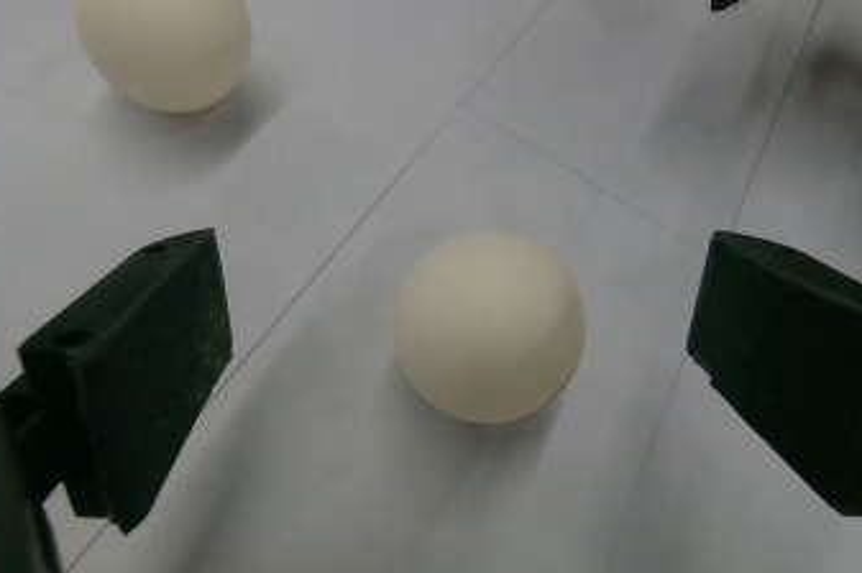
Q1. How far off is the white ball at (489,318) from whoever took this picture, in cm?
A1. 10.0cm

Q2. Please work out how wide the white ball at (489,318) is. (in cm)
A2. 3.7cm

